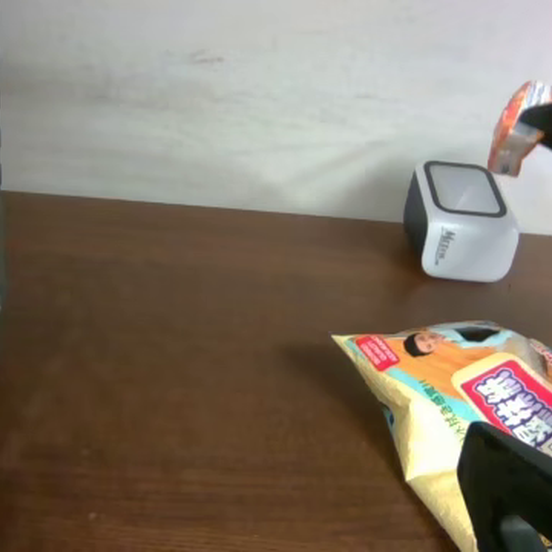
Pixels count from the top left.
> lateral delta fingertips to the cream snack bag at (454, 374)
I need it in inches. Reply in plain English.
I need to move sideways to line up with the cream snack bag at (454, 374), and the move is 5.8 inches right.
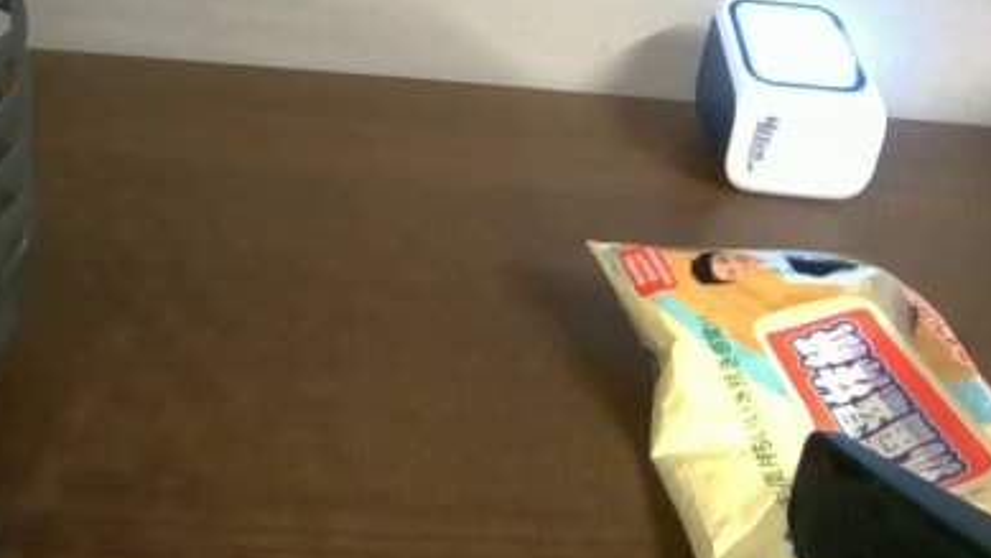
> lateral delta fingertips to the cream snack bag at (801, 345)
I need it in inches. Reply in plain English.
I need to move sideways to line up with the cream snack bag, and the move is 6.1 inches right.
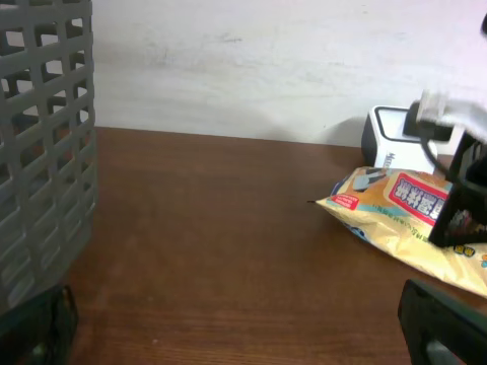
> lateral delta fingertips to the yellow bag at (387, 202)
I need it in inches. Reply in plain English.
I need to move sideways to line up with the yellow bag, and the move is 6.6 inches right.
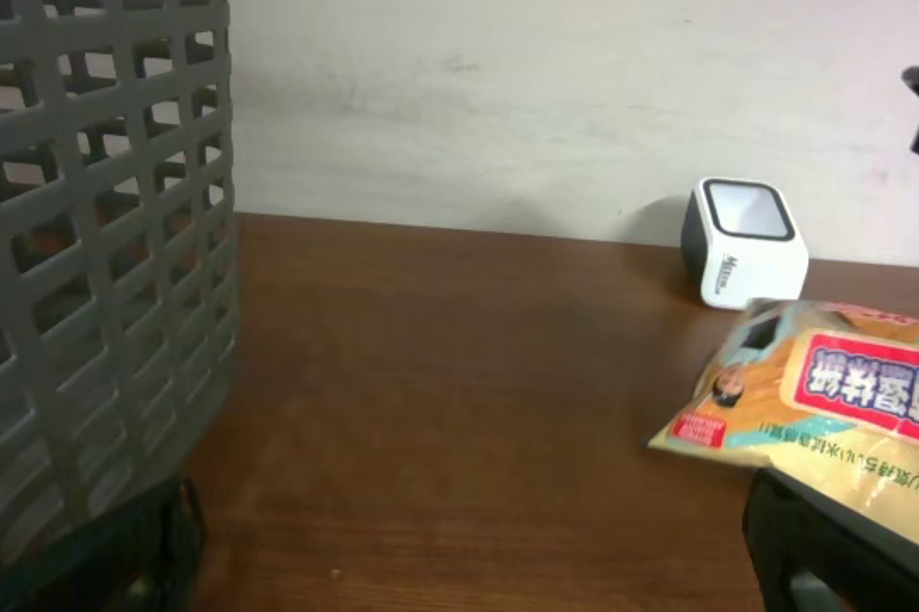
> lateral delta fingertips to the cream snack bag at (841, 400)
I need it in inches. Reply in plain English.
I need to move sideways to line up with the cream snack bag, and the move is 7.4 inches right.
